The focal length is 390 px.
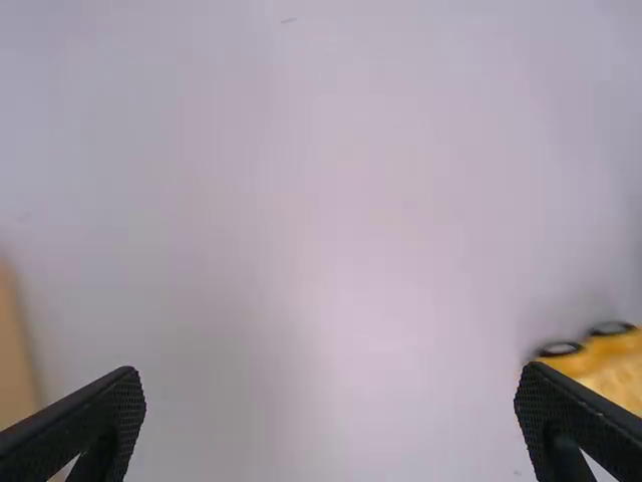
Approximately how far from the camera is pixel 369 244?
0.867 feet

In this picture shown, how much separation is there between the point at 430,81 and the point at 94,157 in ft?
0.787

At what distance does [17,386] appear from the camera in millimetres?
203

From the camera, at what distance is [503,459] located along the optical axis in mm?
257

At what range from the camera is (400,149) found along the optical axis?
282 mm

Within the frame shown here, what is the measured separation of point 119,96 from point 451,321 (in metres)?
0.262

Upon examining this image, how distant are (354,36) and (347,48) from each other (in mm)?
13

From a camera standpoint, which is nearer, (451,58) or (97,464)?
(97,464)

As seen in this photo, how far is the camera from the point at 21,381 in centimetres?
20.4

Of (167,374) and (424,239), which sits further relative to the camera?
(424,239)

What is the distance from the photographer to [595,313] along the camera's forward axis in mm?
293

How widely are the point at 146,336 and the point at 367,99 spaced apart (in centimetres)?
21.5

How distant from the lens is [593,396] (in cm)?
7.3

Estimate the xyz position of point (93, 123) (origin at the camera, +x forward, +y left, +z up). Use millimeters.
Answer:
(240, 146, 75)

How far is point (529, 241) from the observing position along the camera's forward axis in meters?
0.291

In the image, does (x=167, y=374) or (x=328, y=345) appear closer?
(x=167, y=374)

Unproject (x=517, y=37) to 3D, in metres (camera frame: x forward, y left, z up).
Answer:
(0.326, -0.157, 0.174)
